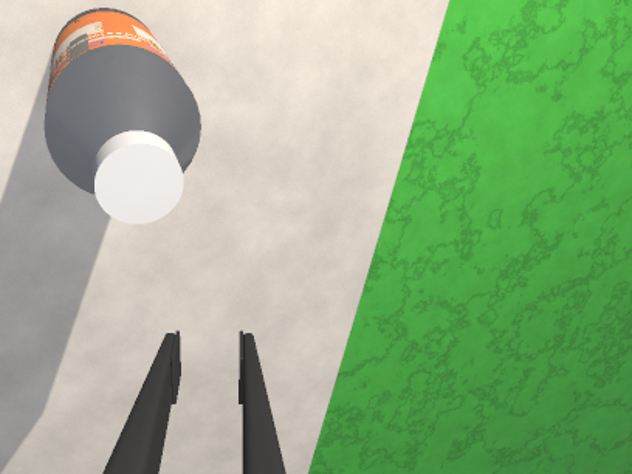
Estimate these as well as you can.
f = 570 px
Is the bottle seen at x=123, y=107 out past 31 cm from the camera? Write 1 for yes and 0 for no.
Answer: 0
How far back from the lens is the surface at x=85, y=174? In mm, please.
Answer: approx. 211 mm
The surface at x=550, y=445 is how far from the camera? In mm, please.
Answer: approx. 2113 mm
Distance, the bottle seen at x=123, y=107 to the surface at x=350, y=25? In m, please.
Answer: approx. 0.227 m
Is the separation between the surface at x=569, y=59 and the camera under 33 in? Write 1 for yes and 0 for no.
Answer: 0
